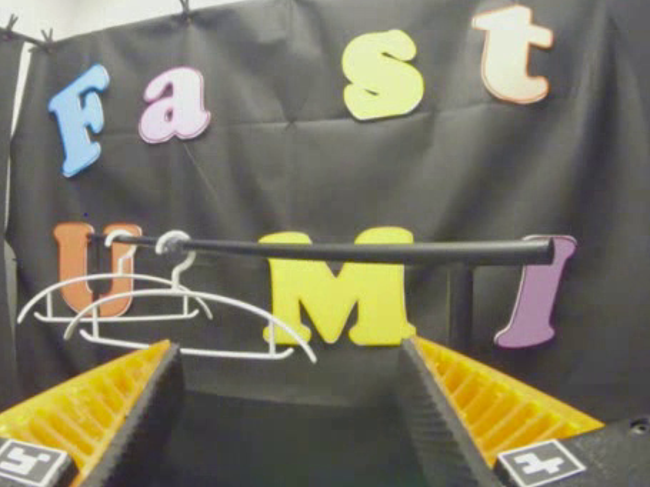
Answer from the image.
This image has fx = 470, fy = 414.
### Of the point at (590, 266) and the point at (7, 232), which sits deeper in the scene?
point at (7, 232)

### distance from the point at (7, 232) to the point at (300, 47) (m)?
0.812

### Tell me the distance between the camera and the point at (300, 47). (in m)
0.836

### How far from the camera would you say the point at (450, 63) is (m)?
0.781

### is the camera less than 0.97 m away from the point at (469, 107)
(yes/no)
yes

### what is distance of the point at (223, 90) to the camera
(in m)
0.869

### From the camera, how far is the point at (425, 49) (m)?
0.787

